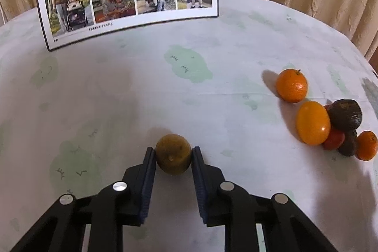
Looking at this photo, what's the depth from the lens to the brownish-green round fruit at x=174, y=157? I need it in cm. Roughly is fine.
about 11 centimeters
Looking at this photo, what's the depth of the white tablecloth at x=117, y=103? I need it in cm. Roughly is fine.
about 16 centimeters
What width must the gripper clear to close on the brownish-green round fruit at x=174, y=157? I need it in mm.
about 24 millimeters
